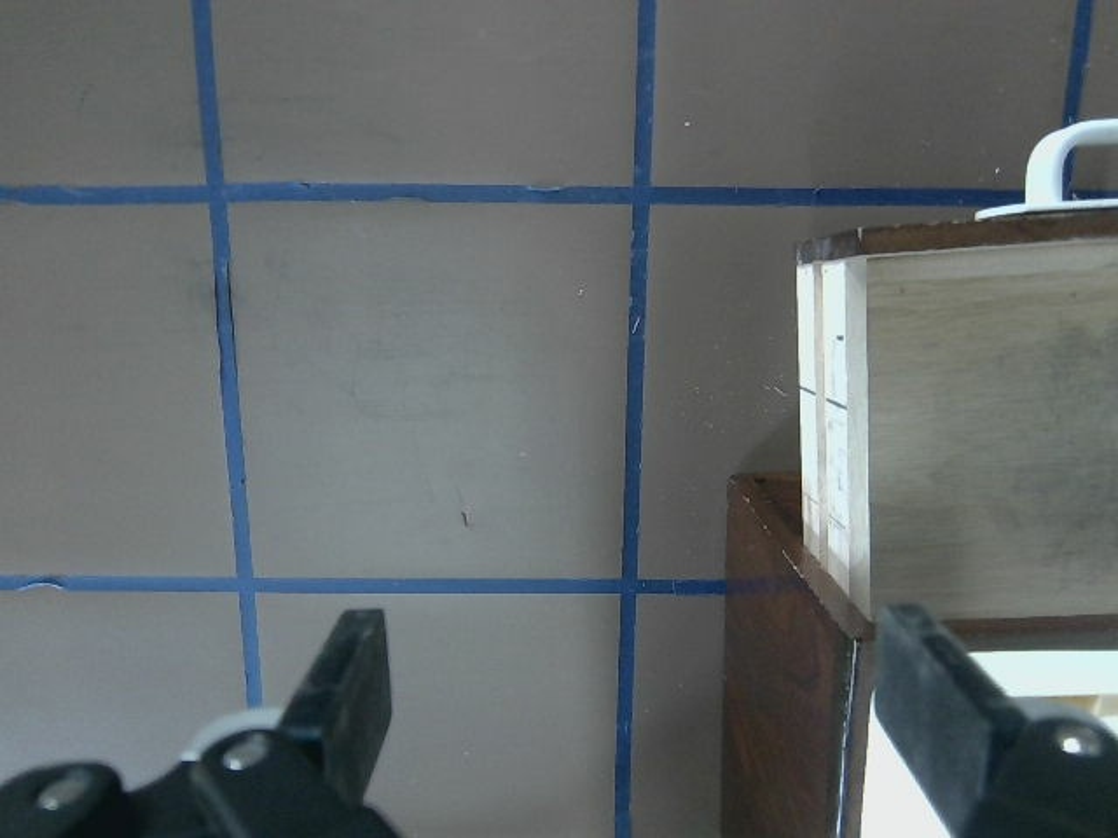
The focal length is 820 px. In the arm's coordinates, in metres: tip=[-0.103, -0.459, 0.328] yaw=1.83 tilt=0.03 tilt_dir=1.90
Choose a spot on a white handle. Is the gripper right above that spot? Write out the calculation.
White handle: pixel (1038, 178)
Going straight down, the gripper lands at: (588, 369)
Gap right in the picture ≈ 0.169 m
Gap up in the picture ≈ 0.094 m
Picture right, in the arm's axes = (cos(yaw), sin(yaw)) = (cos(1.83), sin(1.83)) = (-0.256, 0.967)
Picture up, in the arm's axes = (-sin(yaw), cos(yaw)) = (-0.967, -0.256)
Move = gap right × picture right + gap up × picture up = 0.169 × (-0.256, 0.967) + 0.094 × (-0.967, -0.256) = (-0.134, 0.139) m
New position = tip + move = (-0.103, -0.459) + (-0.134, 0.139) = (-0.237, -0.320) m
Length of the move = √((-0.134)² + 0.139²) = 0.193 m
Lined up (within 0.02 m)? 0.193 ≥ 0.02, so no
